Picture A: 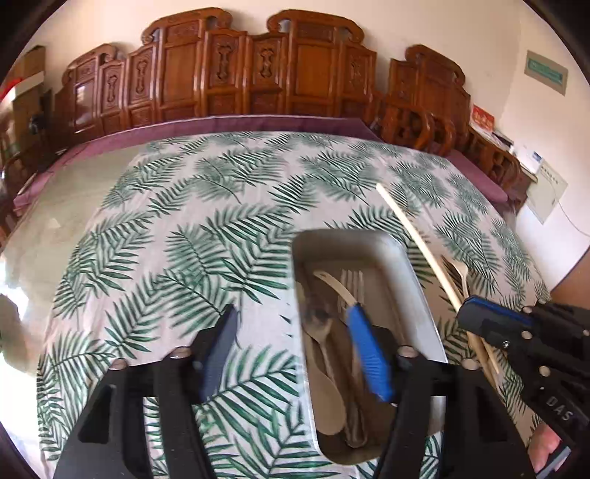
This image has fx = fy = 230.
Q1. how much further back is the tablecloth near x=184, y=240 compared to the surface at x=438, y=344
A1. The gap is 4.5 inches.

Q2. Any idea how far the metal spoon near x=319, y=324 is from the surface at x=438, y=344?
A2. Looks like 4.6 inches.

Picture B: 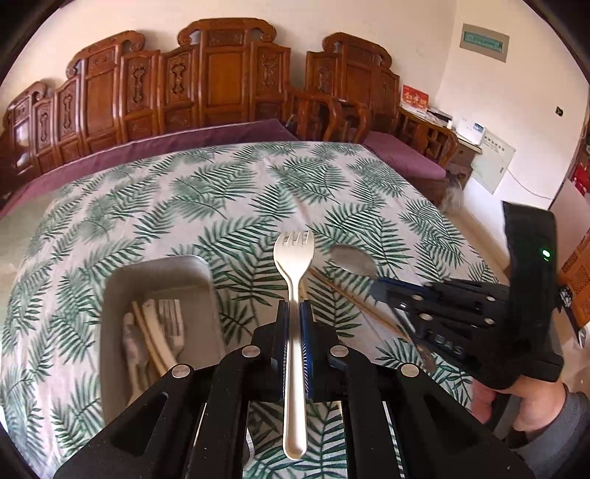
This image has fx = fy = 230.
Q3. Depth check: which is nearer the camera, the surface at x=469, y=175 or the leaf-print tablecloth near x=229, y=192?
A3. The leaf-print tablecloth near x=229, y=192 is in front.

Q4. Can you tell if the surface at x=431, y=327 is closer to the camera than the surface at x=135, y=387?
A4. yes

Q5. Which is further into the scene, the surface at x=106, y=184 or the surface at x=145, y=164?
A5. The surface at x=145, y=164 is the more distant one.

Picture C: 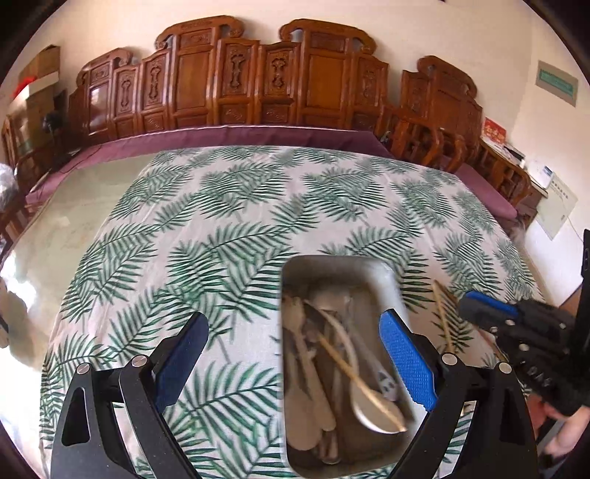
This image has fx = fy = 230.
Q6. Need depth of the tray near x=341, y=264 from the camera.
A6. 9.7 inches or so.

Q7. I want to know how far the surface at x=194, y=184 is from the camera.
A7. Depth: 16.0 inches.

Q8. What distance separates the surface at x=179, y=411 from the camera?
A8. I'd estimate 6.2 inches.

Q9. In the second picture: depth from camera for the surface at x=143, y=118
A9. That's 32.4 inches.

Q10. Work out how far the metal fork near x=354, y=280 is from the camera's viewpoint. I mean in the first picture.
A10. The depth is 9.3 inches.

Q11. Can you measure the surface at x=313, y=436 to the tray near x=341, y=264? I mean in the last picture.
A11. Roughly 7.0 inches in a straight line.

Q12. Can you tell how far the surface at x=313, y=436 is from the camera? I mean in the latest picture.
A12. The camera is 5.7 inches from the surface at x=313, y=436.

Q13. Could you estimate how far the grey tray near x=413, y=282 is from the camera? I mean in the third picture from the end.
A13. 7.9 inches.

